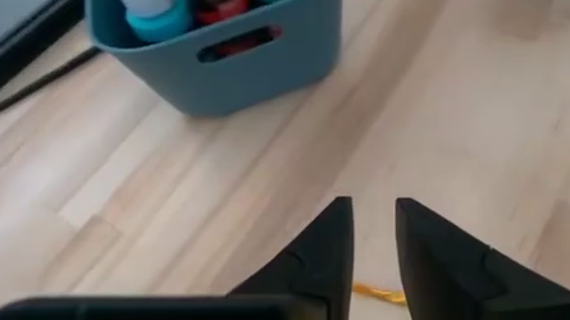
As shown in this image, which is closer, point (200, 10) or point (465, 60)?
point (200, 10)

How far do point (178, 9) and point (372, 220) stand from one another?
0.15 metres

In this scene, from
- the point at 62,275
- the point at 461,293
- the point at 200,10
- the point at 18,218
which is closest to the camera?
the point at 461,293

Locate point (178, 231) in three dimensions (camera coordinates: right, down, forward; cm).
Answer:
(-6.0, 4.1, 25.0)

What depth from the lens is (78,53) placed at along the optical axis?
352 mm

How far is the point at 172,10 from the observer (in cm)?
22.7

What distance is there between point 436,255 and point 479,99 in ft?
0.68

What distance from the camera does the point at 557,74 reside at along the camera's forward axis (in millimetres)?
241

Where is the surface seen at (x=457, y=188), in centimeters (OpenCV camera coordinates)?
(9.6, 1.6, 22.1)

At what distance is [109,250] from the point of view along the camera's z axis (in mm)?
254

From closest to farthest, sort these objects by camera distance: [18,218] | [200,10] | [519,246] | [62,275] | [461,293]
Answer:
1. [461,293]
2. [519,246]
3. [200,10]
4. [62,275]
5. [18,218]

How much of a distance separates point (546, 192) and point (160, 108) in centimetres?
25.2

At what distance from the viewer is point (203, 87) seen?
25.5cm

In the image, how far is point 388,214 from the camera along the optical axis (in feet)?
0.73

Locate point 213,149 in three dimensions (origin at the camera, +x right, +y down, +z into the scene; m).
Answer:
(-0.045, -0.007, 0.273)

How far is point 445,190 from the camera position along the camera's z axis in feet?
0.73

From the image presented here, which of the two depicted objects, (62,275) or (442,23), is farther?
(442,23)

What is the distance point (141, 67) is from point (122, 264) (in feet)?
0.36

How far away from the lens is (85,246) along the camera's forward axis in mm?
259

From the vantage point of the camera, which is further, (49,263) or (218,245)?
(49,263)

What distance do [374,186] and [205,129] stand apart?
0.392 feet

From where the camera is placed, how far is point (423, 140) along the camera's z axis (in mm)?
241
